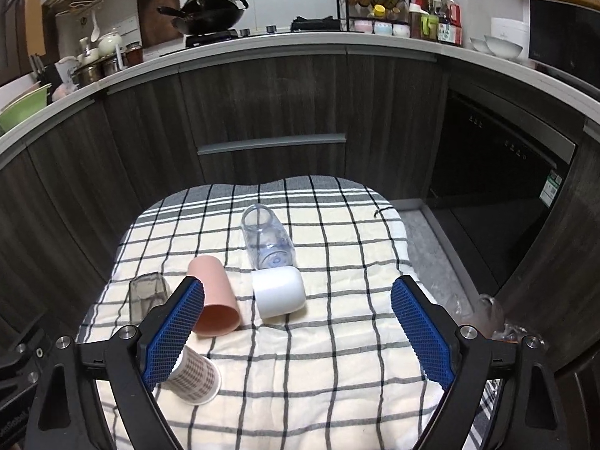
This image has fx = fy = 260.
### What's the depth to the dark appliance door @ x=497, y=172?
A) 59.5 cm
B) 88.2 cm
A) 59.5 cm

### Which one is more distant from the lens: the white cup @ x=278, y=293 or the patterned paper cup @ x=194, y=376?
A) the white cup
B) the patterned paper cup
A) the white cup

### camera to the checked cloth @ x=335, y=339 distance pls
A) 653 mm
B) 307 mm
B) 307 mm

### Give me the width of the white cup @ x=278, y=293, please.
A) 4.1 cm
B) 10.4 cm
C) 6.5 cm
C) 6.5 cm

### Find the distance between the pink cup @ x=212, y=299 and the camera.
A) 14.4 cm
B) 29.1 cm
B) 29.1 cm

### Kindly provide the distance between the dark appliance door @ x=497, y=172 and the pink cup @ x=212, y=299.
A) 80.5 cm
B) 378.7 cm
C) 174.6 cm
A) 80.5 cm

